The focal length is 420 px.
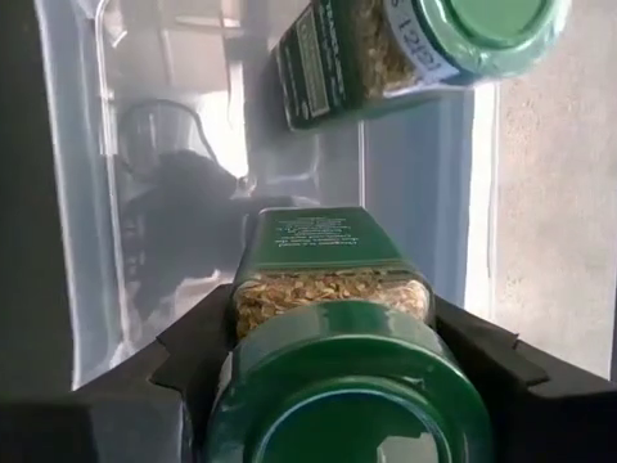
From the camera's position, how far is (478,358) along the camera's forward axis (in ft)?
0.244

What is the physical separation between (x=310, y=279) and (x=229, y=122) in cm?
13.0

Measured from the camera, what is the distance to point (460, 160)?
0.224 meters

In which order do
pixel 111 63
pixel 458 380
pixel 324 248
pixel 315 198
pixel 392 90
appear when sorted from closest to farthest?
pixel 458 380 → pixel 324 248 → pixel 392 90 → pixel 111 63 → pixel 315 198

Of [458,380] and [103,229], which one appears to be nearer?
[458,380]

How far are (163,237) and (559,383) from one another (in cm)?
16.5

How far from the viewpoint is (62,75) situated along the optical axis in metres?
0.171

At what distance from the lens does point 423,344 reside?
0.065 meters

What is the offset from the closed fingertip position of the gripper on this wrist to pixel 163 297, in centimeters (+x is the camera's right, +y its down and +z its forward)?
(-7.2, 1.1, 8.2)

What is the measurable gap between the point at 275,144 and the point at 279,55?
0.039 meters

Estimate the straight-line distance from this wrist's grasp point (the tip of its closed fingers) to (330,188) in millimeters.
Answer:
112

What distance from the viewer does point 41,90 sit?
17.0 cm

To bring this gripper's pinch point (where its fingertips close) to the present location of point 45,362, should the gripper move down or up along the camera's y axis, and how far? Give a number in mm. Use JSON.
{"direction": "down", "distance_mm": 38}

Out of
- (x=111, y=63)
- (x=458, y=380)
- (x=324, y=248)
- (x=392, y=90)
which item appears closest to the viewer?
(x=458, y=380)

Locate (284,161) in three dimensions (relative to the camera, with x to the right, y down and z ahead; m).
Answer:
(-0.012, -0.034, 0.203)

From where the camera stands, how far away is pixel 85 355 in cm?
18.4

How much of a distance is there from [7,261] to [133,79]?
0.313 ft

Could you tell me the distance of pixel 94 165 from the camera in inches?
7.02

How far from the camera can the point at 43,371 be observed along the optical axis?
0.586 ft

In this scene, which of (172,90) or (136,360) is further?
(172,90)

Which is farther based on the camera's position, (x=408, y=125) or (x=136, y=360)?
(x=408, y=125)

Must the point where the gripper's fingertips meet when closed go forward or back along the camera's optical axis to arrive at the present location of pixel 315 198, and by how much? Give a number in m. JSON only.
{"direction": "forward", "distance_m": 0.102}

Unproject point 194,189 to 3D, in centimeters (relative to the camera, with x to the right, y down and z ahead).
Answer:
(-5.3, -1.9, 19.1)

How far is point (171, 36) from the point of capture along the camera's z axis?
0.593 ft

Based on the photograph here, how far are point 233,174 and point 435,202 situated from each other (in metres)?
0.106

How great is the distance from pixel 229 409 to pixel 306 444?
1.3 centimetres

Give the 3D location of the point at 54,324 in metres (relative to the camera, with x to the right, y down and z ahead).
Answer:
(-0.113, 0.042, 0.179)
